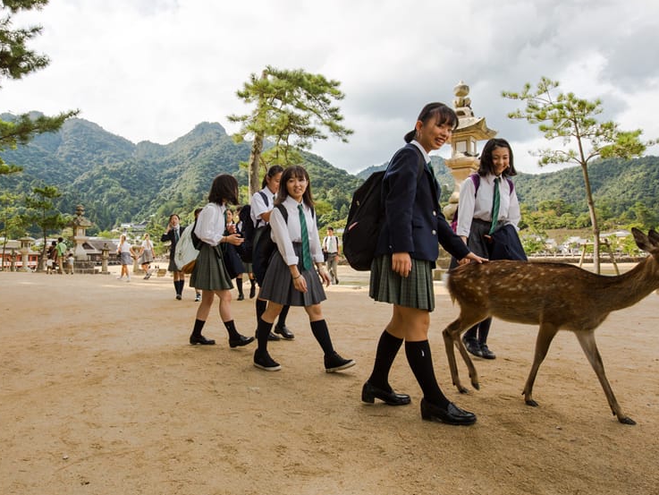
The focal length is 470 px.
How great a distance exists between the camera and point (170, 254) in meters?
10.6

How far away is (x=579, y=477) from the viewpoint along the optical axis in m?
2.23

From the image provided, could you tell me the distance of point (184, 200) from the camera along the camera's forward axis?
6929 cm

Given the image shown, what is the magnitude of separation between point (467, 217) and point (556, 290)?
1349 millimetres

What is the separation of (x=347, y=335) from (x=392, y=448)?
3.13 metres

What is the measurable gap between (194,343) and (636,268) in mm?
3872

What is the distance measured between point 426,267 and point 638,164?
79600mm

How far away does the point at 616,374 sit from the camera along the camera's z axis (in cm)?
399

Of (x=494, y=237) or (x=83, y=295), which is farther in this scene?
(x=83, y=295)

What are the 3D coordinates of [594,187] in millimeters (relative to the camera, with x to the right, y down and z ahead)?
(38174, -8848, 72914)

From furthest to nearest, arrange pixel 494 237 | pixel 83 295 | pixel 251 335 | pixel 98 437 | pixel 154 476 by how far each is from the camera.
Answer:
1. pixel 83 295
2. pixel 251 335
3. pixel 494 237
4. pixel 98 437
5. pixel 154 476

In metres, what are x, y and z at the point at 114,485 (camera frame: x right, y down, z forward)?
(-0.94, 1.03, 1.97)

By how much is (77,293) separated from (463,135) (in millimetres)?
11679

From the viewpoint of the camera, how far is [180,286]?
9.27m

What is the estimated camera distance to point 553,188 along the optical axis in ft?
262

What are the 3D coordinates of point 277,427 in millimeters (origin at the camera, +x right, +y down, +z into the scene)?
(-309, 1033, 2707)

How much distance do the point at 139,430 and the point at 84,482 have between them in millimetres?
590

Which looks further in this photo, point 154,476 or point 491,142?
point 491,142

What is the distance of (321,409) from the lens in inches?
119

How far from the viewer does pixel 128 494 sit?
1.91 meters

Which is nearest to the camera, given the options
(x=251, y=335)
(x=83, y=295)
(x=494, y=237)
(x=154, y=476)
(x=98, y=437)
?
(x=154, y=476)

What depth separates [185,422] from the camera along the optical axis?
272 centimetres

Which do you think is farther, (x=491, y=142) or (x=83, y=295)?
(x=83, y=295)
